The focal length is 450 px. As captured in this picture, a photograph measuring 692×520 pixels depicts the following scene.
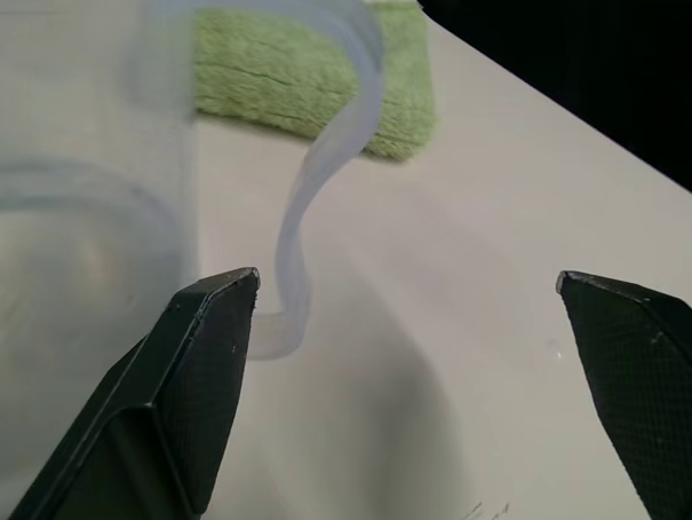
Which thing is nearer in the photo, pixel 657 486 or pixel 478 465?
pixel 657 486

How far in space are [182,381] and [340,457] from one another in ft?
0.208

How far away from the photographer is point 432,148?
0.225 m

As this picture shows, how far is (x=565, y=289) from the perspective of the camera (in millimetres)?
100

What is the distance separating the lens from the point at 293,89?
196 mm

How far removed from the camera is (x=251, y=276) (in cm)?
9.6

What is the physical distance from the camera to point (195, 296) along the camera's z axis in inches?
2.98

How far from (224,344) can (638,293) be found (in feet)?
0.236

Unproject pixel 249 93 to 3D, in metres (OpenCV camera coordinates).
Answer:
(-0.041, -0.070, 0.189)

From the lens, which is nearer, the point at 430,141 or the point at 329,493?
the point at 329,493

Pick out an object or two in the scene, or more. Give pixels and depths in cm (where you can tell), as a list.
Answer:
- clear cup (113, 212)
- green cloth (318, 79): 20.2 cm

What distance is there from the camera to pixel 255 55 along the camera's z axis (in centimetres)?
19.6

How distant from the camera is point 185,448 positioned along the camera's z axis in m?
0.064

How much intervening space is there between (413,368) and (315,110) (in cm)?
12.0

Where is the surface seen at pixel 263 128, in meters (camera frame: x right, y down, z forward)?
(-0.037, -0.058, 0.199)

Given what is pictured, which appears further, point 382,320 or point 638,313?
point 382,320

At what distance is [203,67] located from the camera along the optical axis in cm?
18.3

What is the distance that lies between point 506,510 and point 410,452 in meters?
0.028
